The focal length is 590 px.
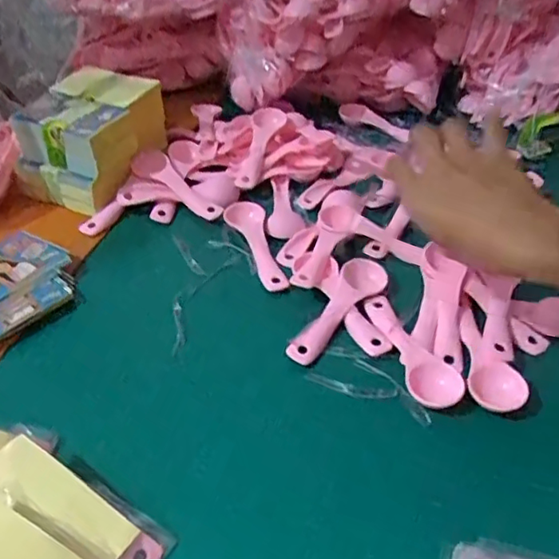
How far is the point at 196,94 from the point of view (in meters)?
0.719

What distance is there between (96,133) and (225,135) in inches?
5.59

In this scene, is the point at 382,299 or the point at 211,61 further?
the point at 211,61

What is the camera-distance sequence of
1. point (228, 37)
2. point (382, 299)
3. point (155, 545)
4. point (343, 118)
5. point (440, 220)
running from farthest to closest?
point (343, 118), point (228, 37), point (382, 299), point (440, 220), point (155, 545)

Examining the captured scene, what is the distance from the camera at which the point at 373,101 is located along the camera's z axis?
0.666m

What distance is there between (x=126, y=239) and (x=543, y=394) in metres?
0.357

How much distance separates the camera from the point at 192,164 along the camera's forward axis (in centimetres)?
59.7

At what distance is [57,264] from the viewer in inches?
18.94

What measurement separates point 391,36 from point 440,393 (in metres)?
0.480

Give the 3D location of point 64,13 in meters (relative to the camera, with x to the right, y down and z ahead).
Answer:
(-0.233, -0.288, 0.642)

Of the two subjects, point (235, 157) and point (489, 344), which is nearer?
point (489, 344)

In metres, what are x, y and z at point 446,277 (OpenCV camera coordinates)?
(0.126, -0.002, 0.449)

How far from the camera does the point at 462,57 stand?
0.674 meters

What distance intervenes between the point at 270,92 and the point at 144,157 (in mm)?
160

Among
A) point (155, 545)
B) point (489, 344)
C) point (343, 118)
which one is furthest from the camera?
point (343, 118)

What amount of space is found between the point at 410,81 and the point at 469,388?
386 mm

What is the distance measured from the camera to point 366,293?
1.498 feet

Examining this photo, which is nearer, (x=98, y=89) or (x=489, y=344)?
(x=489, y=344)

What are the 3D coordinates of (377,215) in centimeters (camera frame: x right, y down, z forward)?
(9.0, -5.9, 54.3)

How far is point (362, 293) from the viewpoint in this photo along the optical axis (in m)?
0.457

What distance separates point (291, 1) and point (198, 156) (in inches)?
7.41

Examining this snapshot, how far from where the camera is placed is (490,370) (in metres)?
0.393

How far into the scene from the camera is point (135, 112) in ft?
1.852
